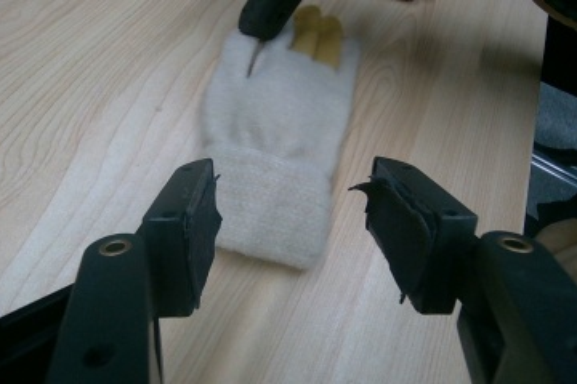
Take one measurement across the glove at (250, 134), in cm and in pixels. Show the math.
True size ≈ 8.5 cm
Edge pixels: (200, 126), (338, 150)
Size in the image = sqrt((338 - 200)^2 + (150 - 126)^2) = 140 px
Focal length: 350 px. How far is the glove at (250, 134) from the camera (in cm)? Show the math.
Depth = focal length * true size / size in the image = 350 * 8.5 / 140 = 21.2 cm
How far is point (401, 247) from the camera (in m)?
0.089
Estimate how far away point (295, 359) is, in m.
0.162
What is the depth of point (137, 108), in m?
0.211
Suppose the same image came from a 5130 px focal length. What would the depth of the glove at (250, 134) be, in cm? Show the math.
Depth = focal length * true size / size in the image = 5130 * 8.5 / 140 = 311.5 cm
